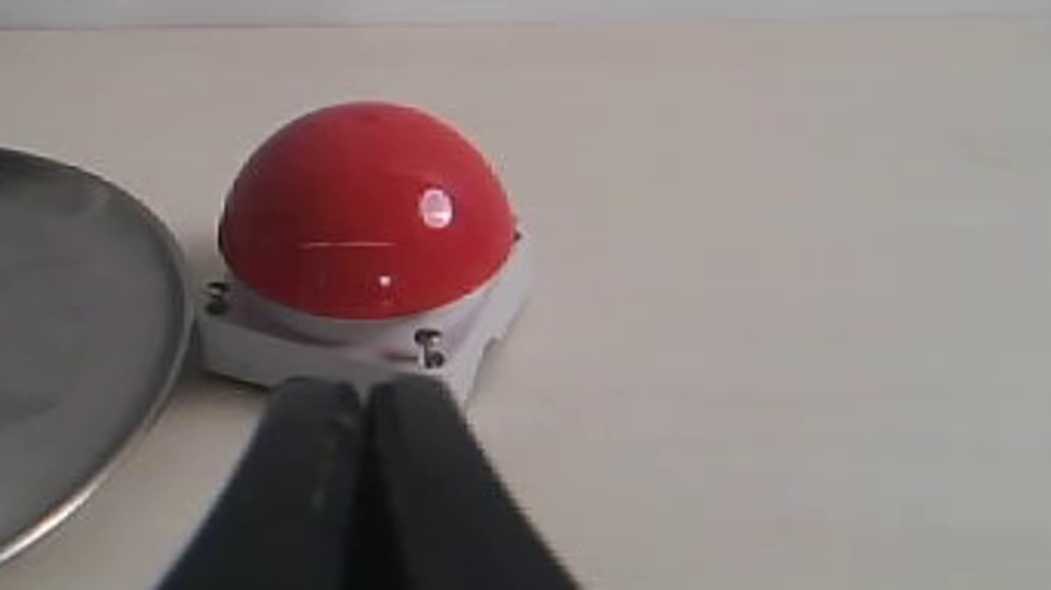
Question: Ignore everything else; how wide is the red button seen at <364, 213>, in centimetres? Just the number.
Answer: 8.9

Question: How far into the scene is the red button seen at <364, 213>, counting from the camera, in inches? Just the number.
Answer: 17.7

